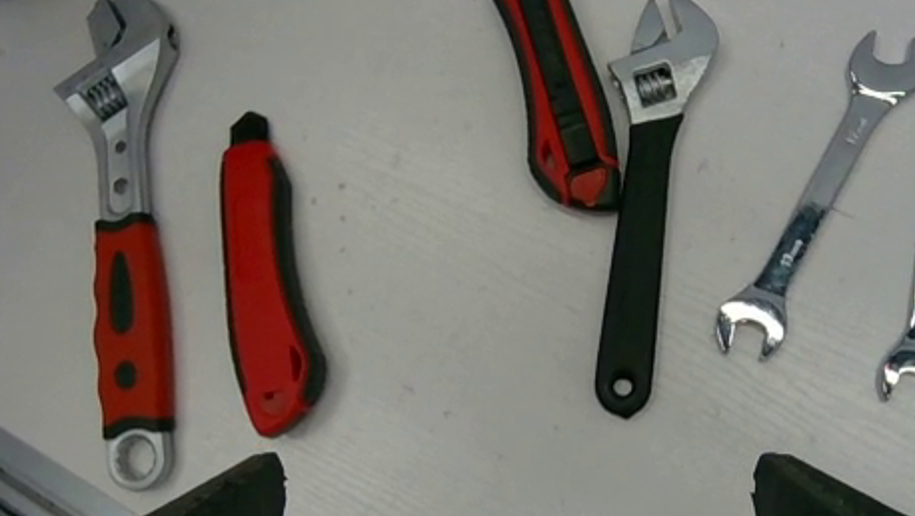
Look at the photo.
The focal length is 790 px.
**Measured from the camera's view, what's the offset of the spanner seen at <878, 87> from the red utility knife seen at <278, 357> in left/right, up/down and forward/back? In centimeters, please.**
right 26.3 cm, up 11.7 cm, back 1.3 cm

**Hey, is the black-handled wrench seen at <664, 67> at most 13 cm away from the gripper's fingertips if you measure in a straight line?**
no

